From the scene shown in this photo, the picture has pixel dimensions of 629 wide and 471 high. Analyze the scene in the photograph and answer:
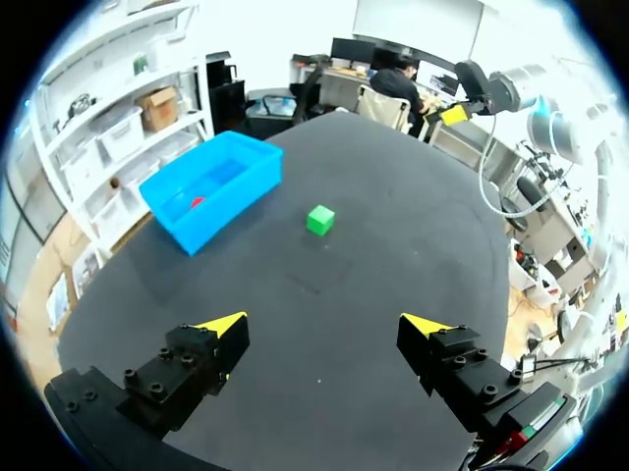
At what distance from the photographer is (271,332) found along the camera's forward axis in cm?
22.5

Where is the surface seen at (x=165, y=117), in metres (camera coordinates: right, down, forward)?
(-0.967, -0.755, 0.821)

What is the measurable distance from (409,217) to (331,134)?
345 mm

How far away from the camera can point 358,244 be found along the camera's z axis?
31.9cm

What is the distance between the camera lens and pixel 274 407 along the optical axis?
0.170 m

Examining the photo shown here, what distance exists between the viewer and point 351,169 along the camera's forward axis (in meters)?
0.446

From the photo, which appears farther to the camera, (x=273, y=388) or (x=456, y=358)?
(x=273, y=388)

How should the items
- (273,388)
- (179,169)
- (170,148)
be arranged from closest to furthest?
(273,388)
(179,169)
(170,148)

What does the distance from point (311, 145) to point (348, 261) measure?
34.1cm

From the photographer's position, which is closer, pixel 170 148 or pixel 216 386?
pixel 216 386

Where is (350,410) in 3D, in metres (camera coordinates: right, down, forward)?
(0.031, 0.196, 0.177)

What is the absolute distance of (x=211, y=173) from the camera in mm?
382

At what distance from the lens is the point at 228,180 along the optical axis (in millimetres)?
375

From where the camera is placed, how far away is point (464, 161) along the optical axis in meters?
2.196

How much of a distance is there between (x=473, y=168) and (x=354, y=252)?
9.538 ft

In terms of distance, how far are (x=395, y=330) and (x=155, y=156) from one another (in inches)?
64.92

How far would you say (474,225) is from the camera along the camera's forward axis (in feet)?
1.309

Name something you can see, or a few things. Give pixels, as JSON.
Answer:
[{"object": "box", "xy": [218, 186]}]
